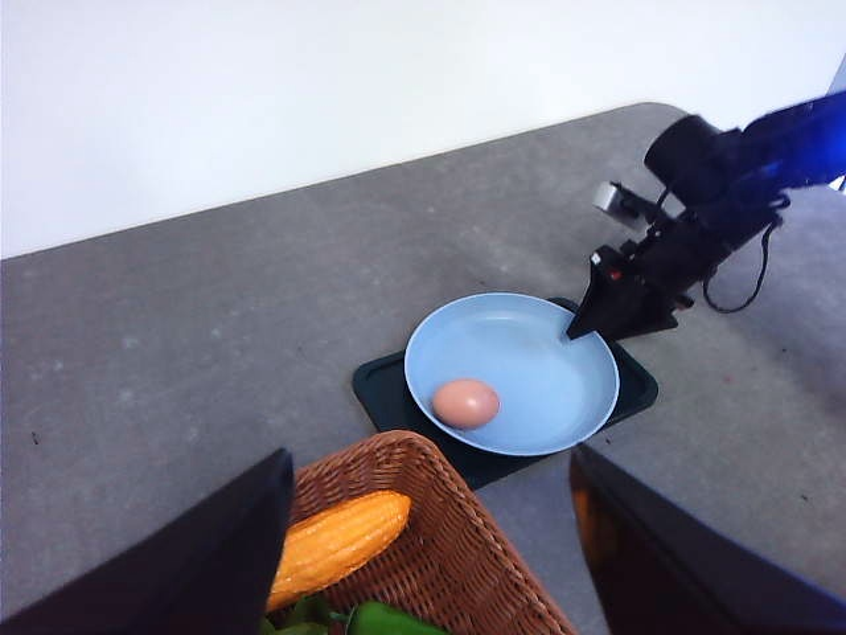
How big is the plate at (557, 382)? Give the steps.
Physical size ≈ 20.2 cm
Edges: (407, 348), (615, 400)
Size in the image = sqrt((615 - 407)^2 + (400 - 348)^2) = 214 px
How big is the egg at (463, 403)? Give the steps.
Physical size ≈ 6.0 cm
Edges: (432, 403), (499, 403)
Size in the image = 499 - 432 = 67 px
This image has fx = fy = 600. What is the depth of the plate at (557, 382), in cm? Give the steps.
Depth = focal length * physical size / size in the image = 600 * 20.2 / 214 = 56.6 cm
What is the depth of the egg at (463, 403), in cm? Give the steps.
Depth = focal length * physical size / size in the image = 600 * 6.0 / 67 = 53.7 cm
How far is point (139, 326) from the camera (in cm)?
63.4
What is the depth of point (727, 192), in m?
0.492
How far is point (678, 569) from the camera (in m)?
0.081
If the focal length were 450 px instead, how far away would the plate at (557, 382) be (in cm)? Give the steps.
Depth = focal length * physical size / size in the image = 450 * 20.2 / 214 = 42.5 cm
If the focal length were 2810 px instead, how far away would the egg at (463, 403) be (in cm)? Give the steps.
Depth = focal length * physical size / size in the image = 2810 * 6.0 / 67 = 251.6 cm
